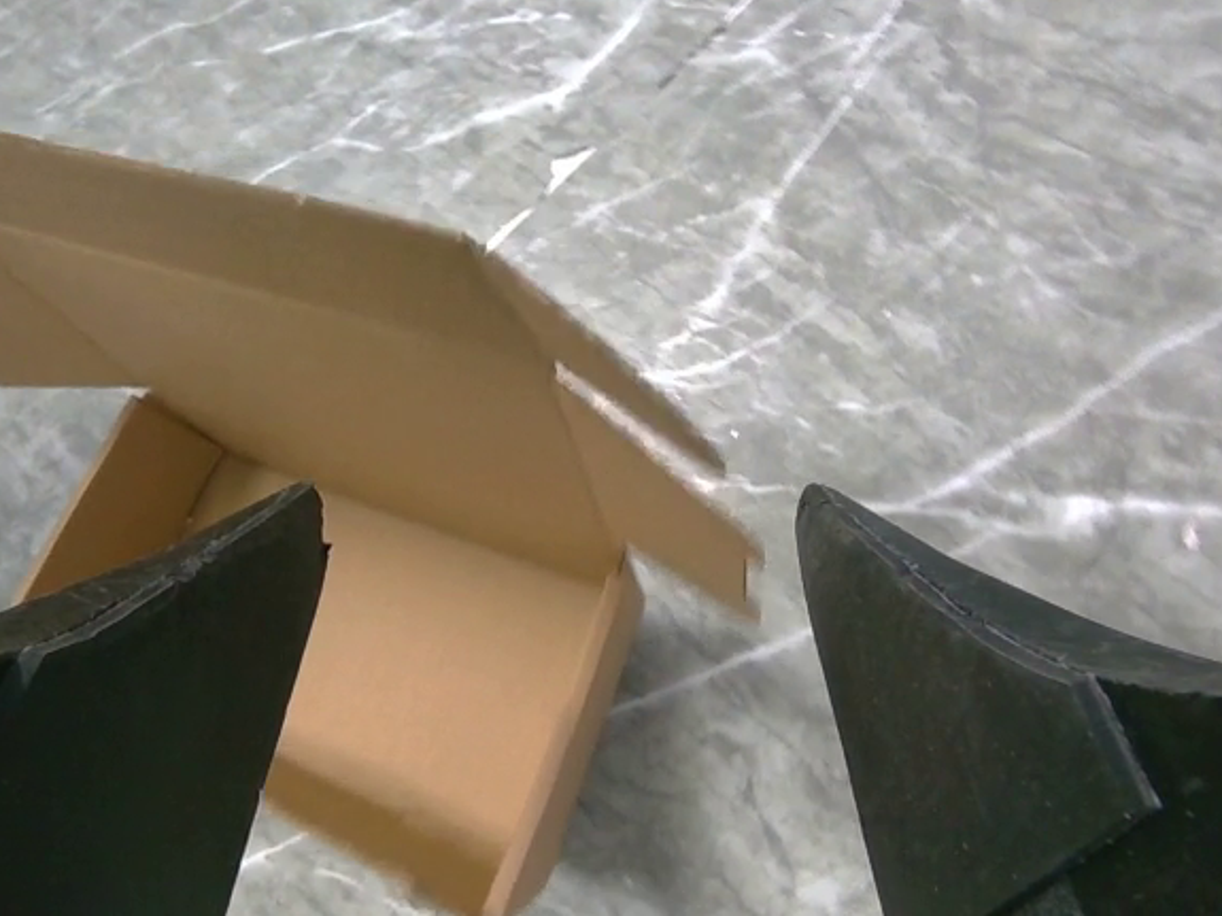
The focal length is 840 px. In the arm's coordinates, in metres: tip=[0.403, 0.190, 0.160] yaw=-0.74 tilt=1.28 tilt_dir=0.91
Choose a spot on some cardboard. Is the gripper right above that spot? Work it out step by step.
Cardboard: pixel (338, 347)
Going straight down, the gripper lands at: (691, 618)
Offset right in the image: about -0.055 m
Offset up in the image: about 0.041 m
Image right, in the arm's axes = (cos(yaw), sin(yaw)) = (cos(-0.74), sin(-0.74)) = (0.738, -0.674)
Image up, in the arm's axes = (-sin(yaw), cos(yaw)) = (0.674, 0.738)
Move = offset right * image right + offset up * image up = -0.055 * (0.738, -0.674) + 0.041 * (0.674, 0.738) = (-0.013, 0.067) m
Goal = tip + move = (0.403, 0.190) + (-0.013, 0.067) = (0.390, 0.257) m
Distance to move = sqrt((-0.013)^2 + 0.067^2) = 0.068 m
Lined up (within 0.02 m)? 0.068 >= 0.02, so no
